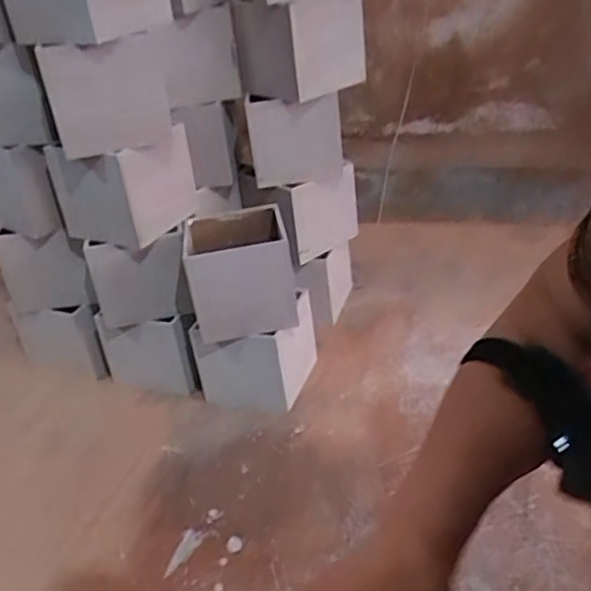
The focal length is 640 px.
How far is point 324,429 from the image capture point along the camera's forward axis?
2.398ft

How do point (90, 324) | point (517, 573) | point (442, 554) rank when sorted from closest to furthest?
point (442, 554) < point (517, 573) < point (90, 324)

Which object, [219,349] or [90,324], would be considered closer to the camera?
[219,349]

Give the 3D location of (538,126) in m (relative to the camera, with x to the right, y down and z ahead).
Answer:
(0.967, -0.673, 2.544)

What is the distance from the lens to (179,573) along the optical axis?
59.1 cm

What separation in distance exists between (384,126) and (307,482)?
7.630ft

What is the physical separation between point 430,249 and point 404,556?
790 millimetres

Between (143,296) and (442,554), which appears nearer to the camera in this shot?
(442,554)

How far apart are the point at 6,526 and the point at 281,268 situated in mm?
386

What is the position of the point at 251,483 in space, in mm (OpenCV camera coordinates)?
(-45, 195, 671)

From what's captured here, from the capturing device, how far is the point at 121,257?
0.725m

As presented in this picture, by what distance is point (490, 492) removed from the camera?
0.367 metres

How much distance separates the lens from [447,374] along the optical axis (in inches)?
30.80

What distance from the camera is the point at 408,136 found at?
2518mm

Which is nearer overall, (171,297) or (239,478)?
(239,478)

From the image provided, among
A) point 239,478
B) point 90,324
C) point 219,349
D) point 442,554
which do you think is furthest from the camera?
point 90,324

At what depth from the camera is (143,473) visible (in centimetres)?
70.6

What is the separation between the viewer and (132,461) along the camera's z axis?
72.4 cm

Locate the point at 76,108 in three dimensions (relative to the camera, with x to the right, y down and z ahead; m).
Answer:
(-0.245, -0.210, 0.720)

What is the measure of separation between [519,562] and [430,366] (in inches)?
11.29

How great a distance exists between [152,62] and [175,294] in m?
0.258

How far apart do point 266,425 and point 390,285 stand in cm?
33.8

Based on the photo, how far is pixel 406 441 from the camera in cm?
69.1
